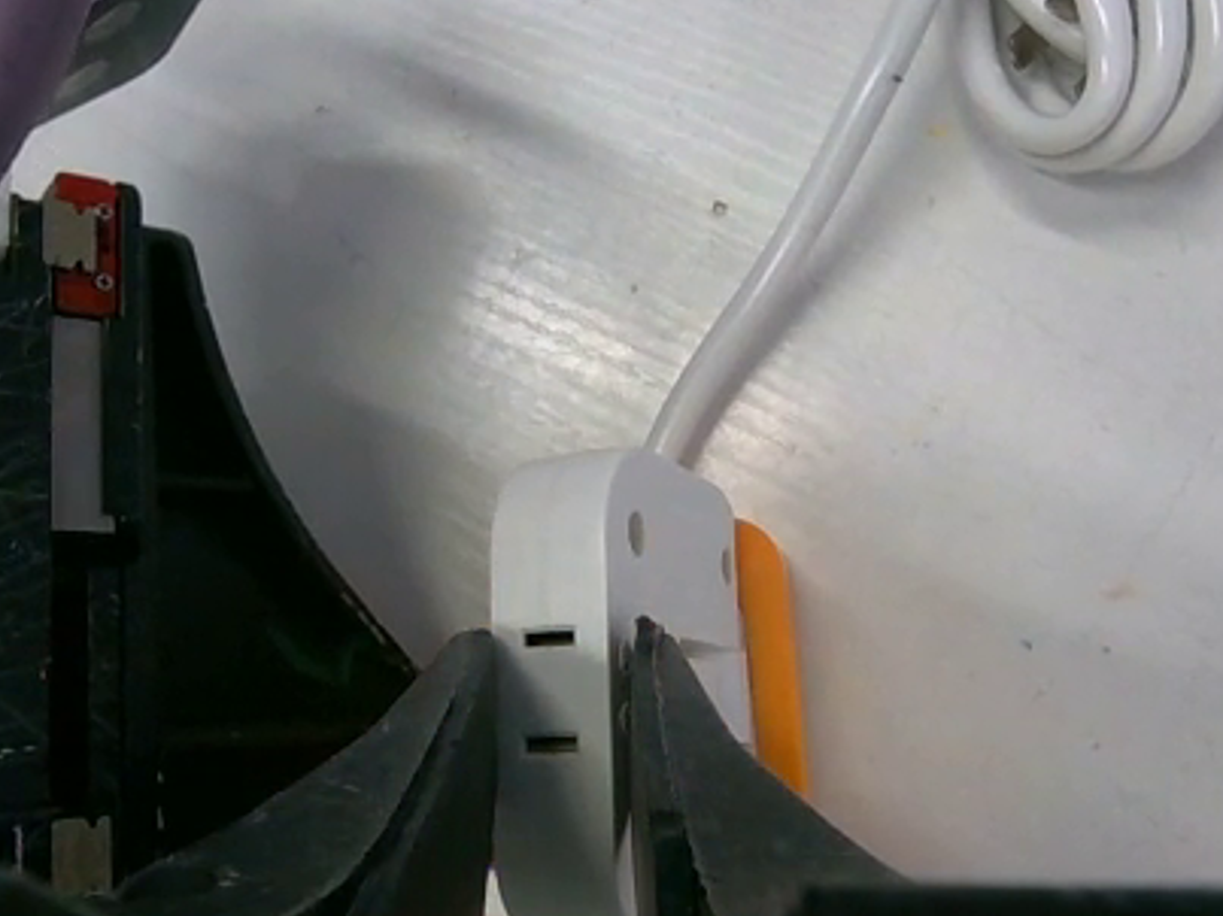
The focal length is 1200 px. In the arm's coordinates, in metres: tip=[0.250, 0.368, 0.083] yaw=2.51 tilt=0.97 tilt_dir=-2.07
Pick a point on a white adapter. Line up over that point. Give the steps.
White adapter: pixel (614, 538)
Spot straight below the gripper: (662, 648)
Offset right in the picture ≈ 0.007 m (as if seen from straight overhead; perspective puts the point's pixel left of the landing spot)
Offset up in the picture ≈ 0.016 m
Picture right, in the arm's axes = (cos(yaw), sin(yaw)) = (cos(2.51), sin(2.51)) = (-0.807, 0.590)
Picture up, in the arm's axes = (-sin(yaw), cos(yaw)) = (-0.590, -0.807)
Move = offset right × picture right + offset up × picture up = 0.007 × (-0.807, 0.590) + 0.016 × (-0.590, -0.807) = (-0.015, -0.009) m
New position = tip + move = (0.250, 0.368) + (-0.015, -0.009) = (0.235, 0.359) m
Distance to move = √((-0.015)² + (-0.009)²) = 0.017 m
Already lined up (within 0.02 m)? 0.017 < 0.02, so yes
